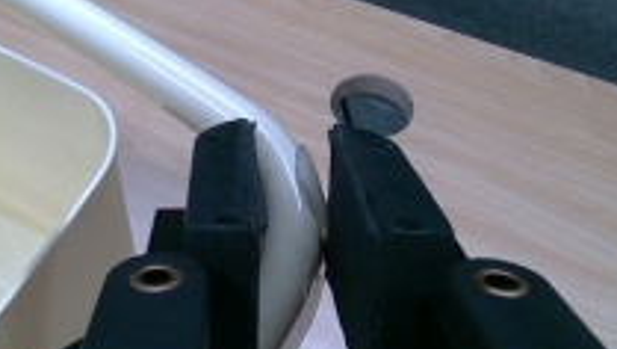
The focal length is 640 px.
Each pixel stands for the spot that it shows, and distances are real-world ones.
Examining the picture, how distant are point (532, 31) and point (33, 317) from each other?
1350 millimetres

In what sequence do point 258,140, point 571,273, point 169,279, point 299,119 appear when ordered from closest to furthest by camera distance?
point 169,279
point 258,140
point 571,273
point 299,119

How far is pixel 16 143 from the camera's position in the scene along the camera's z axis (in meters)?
0.25

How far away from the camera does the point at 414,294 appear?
77 millimetres

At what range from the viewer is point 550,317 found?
0.07m

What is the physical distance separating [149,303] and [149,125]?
0.32 metres

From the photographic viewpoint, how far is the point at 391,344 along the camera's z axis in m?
0.08

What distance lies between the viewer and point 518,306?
2.70 inches

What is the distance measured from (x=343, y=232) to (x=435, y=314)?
0.02 m

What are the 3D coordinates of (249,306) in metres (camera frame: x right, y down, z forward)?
(-0.007, 0.015, 0.077)

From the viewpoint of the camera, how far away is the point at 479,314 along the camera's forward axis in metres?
0.07

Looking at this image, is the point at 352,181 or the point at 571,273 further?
the point at 571,273

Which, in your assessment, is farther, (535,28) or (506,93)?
(535,28)

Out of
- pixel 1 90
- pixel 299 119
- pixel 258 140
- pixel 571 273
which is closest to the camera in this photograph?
pixel 258 140

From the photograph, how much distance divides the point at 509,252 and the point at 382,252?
28.5 cm

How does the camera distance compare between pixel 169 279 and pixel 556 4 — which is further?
pixel 556 4

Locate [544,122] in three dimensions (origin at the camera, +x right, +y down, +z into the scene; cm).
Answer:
(13.8, -3.1, 39.5)

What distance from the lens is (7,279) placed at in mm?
306

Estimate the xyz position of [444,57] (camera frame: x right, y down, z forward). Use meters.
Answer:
(0.086, -0.075, 0.421)

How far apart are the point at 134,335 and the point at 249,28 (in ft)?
1.25

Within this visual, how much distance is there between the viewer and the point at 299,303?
9.2 centimetres

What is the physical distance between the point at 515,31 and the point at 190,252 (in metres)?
1.40

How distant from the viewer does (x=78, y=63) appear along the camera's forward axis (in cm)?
39.6
